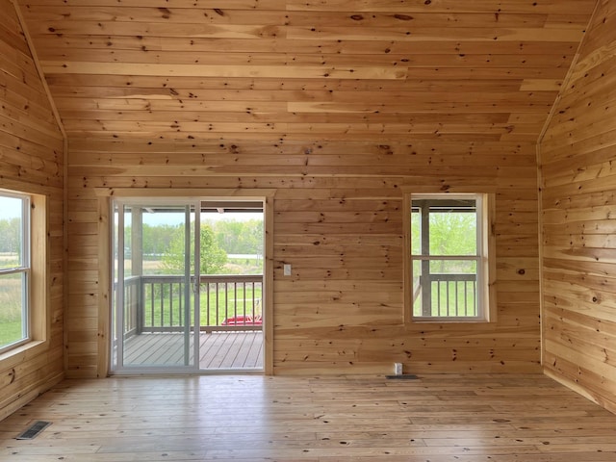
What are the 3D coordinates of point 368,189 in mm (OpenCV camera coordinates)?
(639, -445, 4109)

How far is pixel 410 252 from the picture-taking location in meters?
4.15

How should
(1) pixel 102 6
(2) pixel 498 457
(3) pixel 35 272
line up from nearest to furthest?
1. (2) pixel 498 457
2. (1) pixel 102 6
3. (3) pixel 35 272

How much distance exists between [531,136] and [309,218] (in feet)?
8.29

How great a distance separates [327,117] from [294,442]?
9.40ft

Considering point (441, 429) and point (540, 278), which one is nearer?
point (441, 429)

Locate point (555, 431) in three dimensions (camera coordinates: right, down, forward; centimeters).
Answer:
(185, 150, 289)

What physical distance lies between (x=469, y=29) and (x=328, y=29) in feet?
3.78

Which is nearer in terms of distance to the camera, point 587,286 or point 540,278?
point 587,286

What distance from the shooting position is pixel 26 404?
3348mm

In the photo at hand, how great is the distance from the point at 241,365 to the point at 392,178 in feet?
8.92

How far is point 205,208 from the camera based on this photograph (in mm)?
6484

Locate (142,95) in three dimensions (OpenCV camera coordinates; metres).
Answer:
(-1.53, -1.26, 3.59)

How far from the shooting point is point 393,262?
411 centimetres

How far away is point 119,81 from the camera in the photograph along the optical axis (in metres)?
3.48

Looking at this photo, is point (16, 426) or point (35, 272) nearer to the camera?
point (16, 426)

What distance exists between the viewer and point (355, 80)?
3520 millimetres

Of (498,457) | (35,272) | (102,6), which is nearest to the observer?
(498,457)

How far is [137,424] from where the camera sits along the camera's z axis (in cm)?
299

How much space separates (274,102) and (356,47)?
91 cm

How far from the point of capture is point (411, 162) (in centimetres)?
413

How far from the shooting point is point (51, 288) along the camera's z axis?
3.77 m

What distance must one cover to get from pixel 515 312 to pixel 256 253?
473cm
